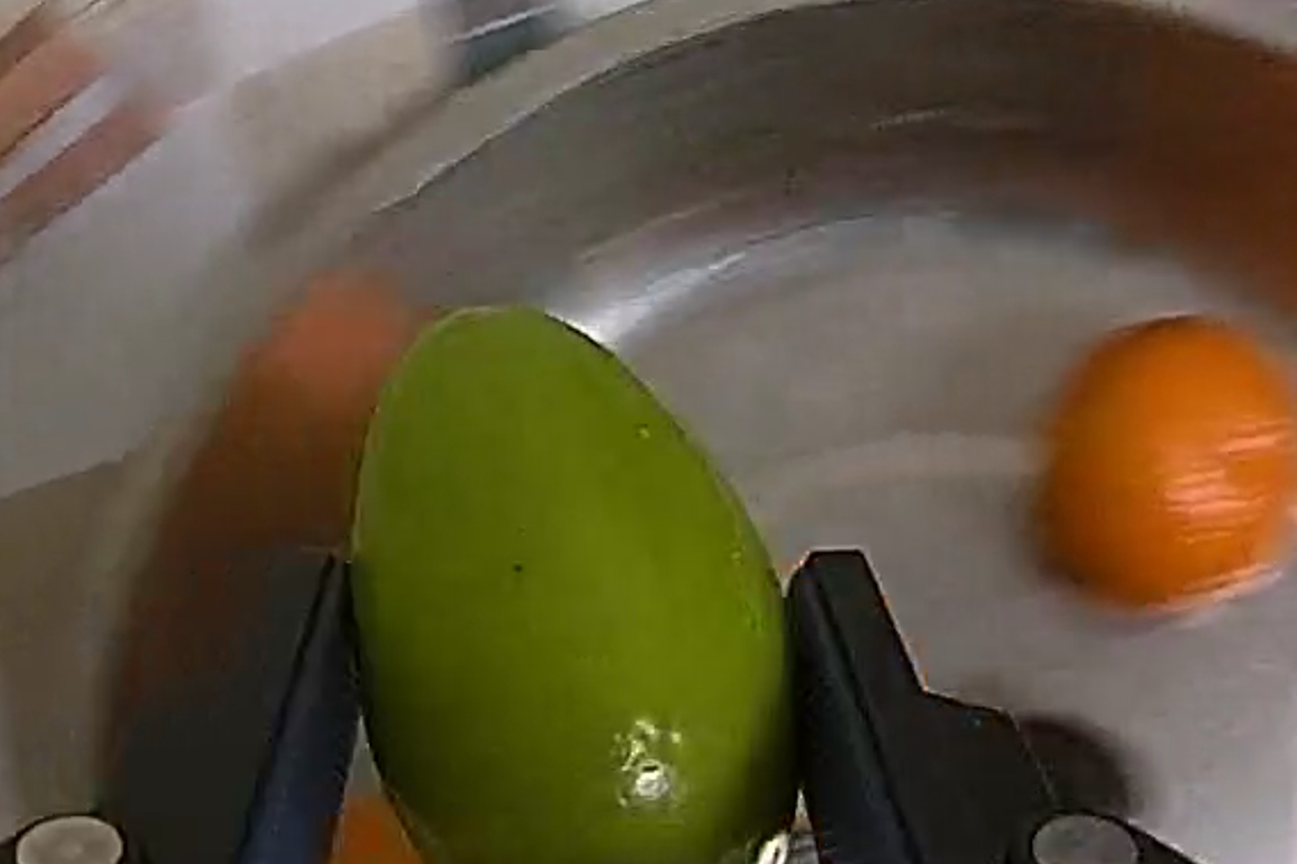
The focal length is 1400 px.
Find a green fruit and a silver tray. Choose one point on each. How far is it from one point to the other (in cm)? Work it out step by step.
Green fruit: at (568, 593), depth: about 10.5 cm
Silver tray: at (849, 201), depth: about 20.2 cm
Gap across the image: about 5.3 cm
Depth gap = 20.2 - 10.5 = 9.7 cm
Distance = sqrt(gap across the image^2 + depth gap^2) = sqrt(5.3^2 + 9.7^2) = 11.1 cm
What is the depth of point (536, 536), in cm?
10.8
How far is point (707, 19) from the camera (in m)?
0.192
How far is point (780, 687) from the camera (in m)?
0.105
